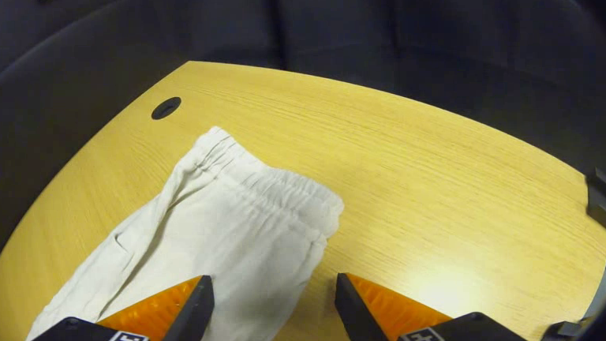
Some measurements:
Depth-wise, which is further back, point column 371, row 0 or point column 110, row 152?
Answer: Of point column 371, row 0 and point column 110, row 152, the more remote from the camera is point column 371, row 0.
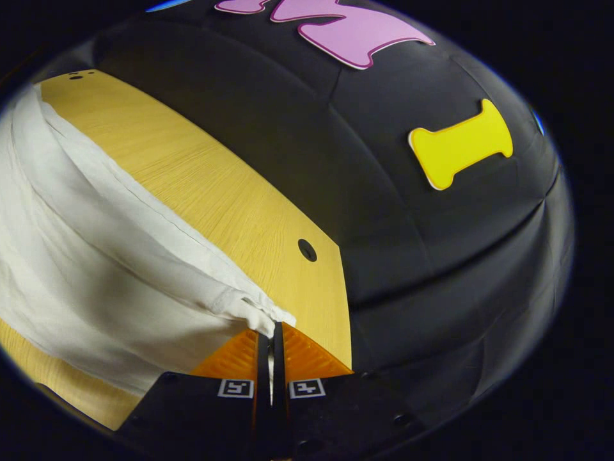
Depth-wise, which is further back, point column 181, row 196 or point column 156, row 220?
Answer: Of point column 181, row 196 and point column 156, row 220, the more remote from the camera is point column 181, row 196.
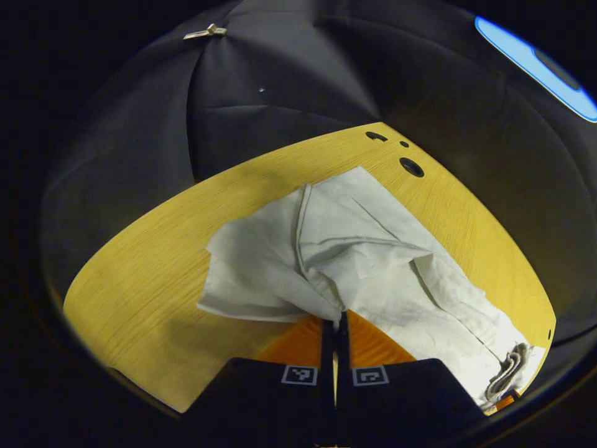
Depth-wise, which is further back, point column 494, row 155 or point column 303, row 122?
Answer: Of point column 494, row 155 and point column 303, row 122, the more remote from the camera is point column 303, row 122.
